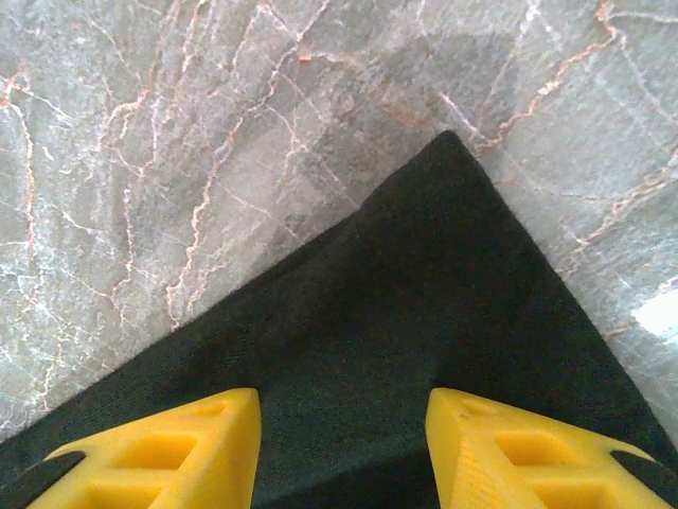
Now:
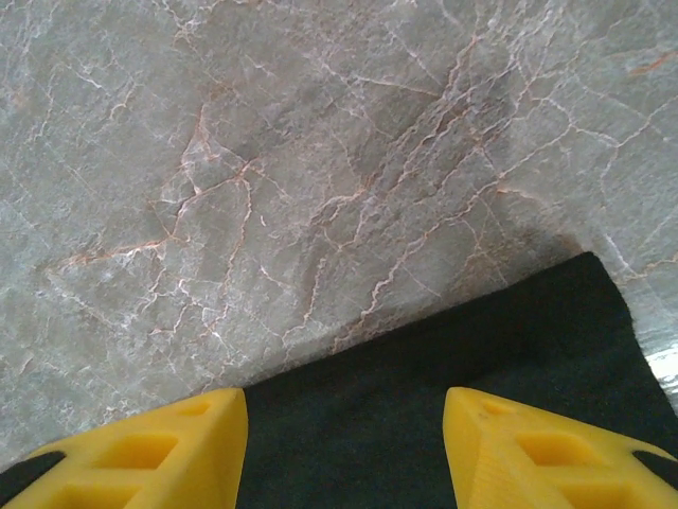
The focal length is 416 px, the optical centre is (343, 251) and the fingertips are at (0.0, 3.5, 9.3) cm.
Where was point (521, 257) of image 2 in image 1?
[348, 143]
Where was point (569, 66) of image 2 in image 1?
out of view
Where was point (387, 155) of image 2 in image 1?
[161, 38]
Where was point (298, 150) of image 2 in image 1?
[59, 52]
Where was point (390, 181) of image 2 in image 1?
[174, 73]
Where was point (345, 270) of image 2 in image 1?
[155, 200]
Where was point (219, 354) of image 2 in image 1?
[51, 330]
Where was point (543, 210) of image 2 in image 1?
[360, 75]
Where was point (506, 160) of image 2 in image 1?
[300, 15]
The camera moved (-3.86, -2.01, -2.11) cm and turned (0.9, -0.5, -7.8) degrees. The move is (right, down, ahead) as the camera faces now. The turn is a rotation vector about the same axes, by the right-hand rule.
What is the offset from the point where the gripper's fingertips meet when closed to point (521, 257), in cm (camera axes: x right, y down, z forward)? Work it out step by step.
Same point in image 1: (348, 143)
Lens distortion: small
Without the rotation = (348, 143) rotated by (-0.9, 0.5, 7.8) degrees = (366, 152)
Disparity in x = 366 - 521 = -155 px
Pixels from centre = 366 - 343 = 23 px
Depth = (focal length * move right - pixels from centre * move ahead) / disparity = (416 * (-3.86) - 23 * (-2.11)) / (-155) = (-1605.76 - (-48.53)) / (-155) = -1557.23 / (-155) = 10.0 cm
Right of the camera = (x - centre x) * depth / focal length = (521 - 343) * 10.0 / 416 = 4.3 cm
Down from the camera = (y - centre y) * depth / focal length = (257 - 251) * 10.0 / 416 = 0.1 cm
From the fingertips = (right, down, depth) - fingertips = (4.3, 0.1, 10.0) - (0.0, 3.5, 9.3) = (4.3, -3.4, 0.7) cm
Between the fingers? no
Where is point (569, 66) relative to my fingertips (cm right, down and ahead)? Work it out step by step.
Same point in image 1: out of view, so can't triangulate
Depth ≈ 8.6 cm
Right of the camera = (x - centre x) * depth / focal length = (569 - 343) * 8.6 / 416 = 4.7 cm
Down from the camera = (y - centre y) * depth / focal length = (66 - 251) * 8.6 / 416 = -3.8 cm
From the fingertips = (right, down, depth) - fingertips = (4.7, -3.8, 8.6) - (0.0, 3.5, 9.3) = (4.7, -7.3, -0.7) cm
Between the fingers? no
